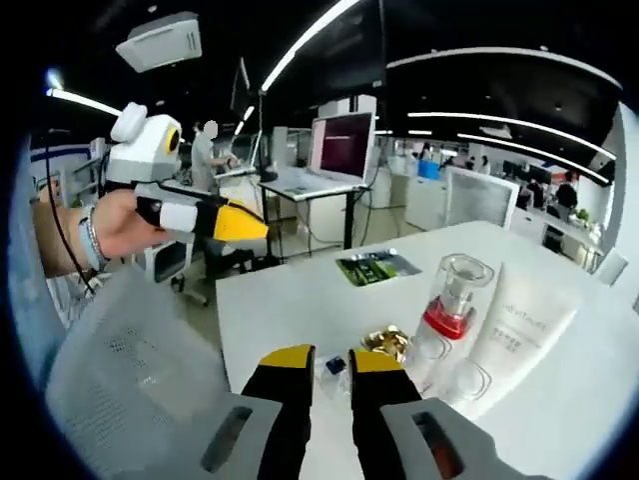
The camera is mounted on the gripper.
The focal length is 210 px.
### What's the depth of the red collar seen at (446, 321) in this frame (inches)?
5.1 in

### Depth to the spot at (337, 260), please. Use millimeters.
474 mm

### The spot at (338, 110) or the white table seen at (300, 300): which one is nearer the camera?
the white table seen at (300, 300)

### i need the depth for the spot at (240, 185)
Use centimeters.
144.2 cm

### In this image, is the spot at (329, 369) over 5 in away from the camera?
yes

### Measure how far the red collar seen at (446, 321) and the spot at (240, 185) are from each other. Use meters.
1.625 m

